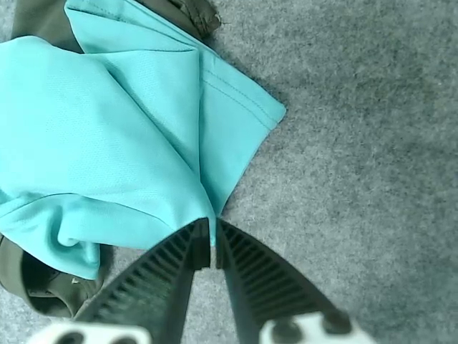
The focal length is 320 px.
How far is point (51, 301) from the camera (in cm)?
19.8
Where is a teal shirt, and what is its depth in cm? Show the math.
Position in the image: (131, 137)
Opposite edges: (30, 253), (176, 27)
Apparent span = √((176 - 30)² + (253 - 27)²) = 269 px
Actual span ≈ 13.7 cm
Depth = focal length · actual span / apparent span = 320 · 13.7 / 269 = 16.3 cm
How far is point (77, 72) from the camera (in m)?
0.156
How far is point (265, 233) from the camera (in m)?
0.205
